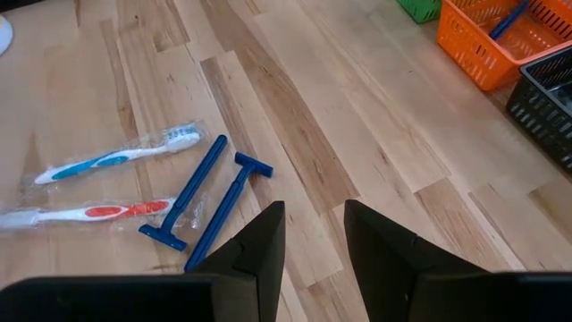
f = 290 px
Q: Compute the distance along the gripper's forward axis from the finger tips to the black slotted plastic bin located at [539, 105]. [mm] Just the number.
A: 161
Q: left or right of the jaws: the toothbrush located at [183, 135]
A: left
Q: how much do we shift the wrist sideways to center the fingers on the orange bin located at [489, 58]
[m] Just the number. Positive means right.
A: 0.182
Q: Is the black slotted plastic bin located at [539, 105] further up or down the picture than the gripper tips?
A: up
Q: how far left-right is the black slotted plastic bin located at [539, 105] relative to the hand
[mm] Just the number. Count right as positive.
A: 210
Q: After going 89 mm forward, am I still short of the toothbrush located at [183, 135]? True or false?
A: true
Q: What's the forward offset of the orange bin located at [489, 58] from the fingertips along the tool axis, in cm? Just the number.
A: 20.2
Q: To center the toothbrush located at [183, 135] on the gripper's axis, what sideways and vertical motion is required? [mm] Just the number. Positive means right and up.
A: [-120, -22]
